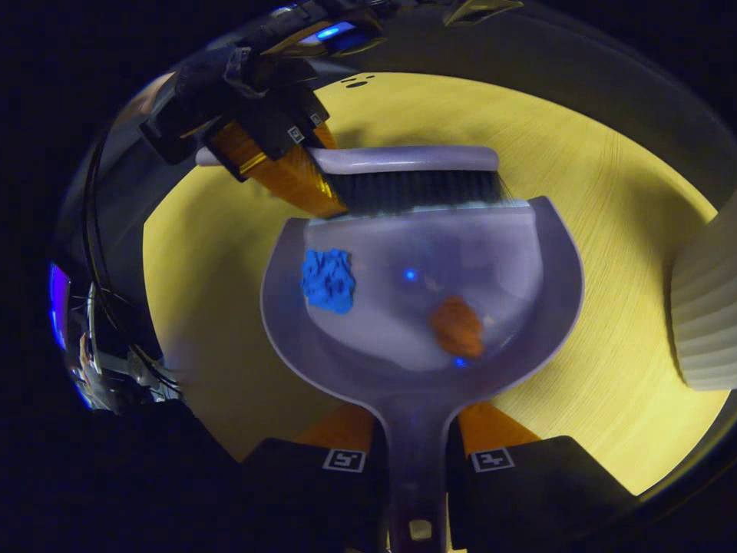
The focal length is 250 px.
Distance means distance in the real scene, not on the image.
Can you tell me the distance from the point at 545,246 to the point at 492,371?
0.354 ft

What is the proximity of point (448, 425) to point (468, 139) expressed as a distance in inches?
12.24

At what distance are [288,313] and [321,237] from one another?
0.074 m

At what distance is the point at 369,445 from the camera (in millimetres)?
79

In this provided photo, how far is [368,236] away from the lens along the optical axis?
18.7 centimetres

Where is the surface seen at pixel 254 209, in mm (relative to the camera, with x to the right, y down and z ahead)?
(-151, -97, 284)

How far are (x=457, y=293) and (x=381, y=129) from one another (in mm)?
275

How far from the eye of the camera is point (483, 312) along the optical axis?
149 mm

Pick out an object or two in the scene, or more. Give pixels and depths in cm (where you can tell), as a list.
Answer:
- yellow desktop (613,230): 13.8 cm
- crumpled blue scrap (328,280): 18.2 cm
- bin (725,307)
- lilac dustpan (421,384): 13.5 cm
- orange scrap (457,326): 14.9 cm

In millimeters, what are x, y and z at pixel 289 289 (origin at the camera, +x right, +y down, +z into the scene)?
(-59, 10, 178)

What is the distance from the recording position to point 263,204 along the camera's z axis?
11.07 inches

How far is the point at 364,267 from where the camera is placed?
18.2 cm

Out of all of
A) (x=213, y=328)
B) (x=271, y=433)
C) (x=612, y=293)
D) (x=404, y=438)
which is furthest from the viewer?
(x=213, y=328)

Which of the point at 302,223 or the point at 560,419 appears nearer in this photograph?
the point at 560,419

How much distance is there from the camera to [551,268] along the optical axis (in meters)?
0.134

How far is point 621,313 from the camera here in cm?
11.3

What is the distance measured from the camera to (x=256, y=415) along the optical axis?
7.13 inches

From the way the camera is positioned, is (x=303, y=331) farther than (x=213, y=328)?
No
